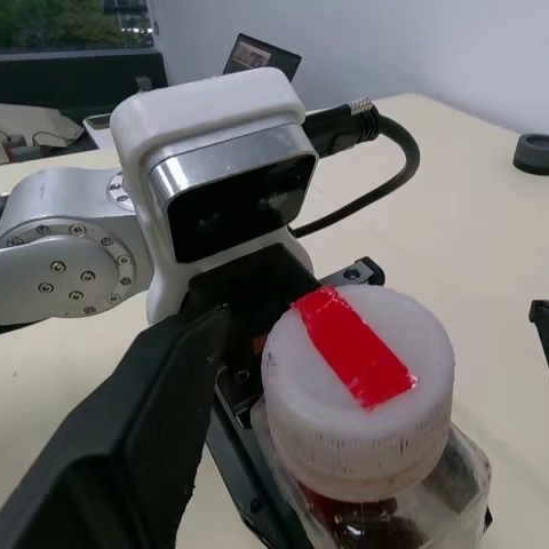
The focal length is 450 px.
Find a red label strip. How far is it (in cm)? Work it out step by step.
Location: (373, 374)
Edge pixels: (331, 366), (370, 329)
Span in the image = √((370 - 331)² + (366 - 329)²) = 54 px
Physical span ≈ 1.2 cm
Depth = focal length · physical span / span in the image = 450 · 1.2 / 54 = 10.0 cm
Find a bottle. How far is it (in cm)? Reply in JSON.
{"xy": [373, 474], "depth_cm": 8.9}
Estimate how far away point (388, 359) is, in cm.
9.3
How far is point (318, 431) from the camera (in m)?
0.086
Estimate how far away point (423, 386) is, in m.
0.090
